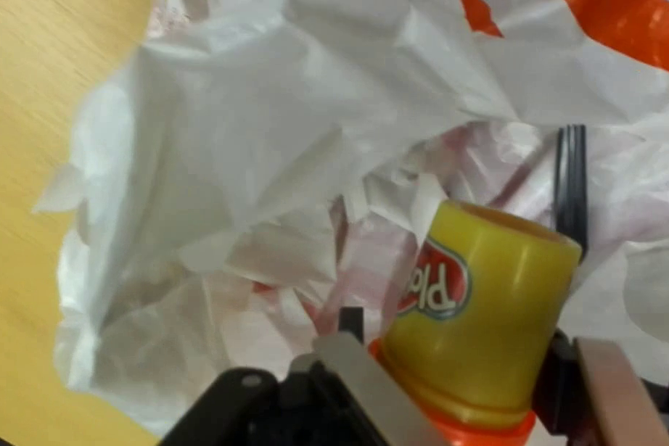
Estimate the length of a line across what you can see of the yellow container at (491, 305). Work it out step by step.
Real size ~ 4.0 cm
Edge pixels: (398, 305), (545, 352)
Size in the image = sqrt((545 - 398)**2 + (352 - 305)**2) = 154 px
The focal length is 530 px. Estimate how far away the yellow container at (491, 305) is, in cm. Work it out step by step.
Distance = focal length * real size / size in the image = 530 * 4.0 / 154 = 13.8 cm
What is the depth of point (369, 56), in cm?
15.5
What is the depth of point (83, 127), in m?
0.140
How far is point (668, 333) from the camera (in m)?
0.233
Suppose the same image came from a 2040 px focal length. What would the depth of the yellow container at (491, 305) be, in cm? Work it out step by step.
Distance = focal length * real size / size in the image = 2040 * 4.0 / 154 = 53.0 cm
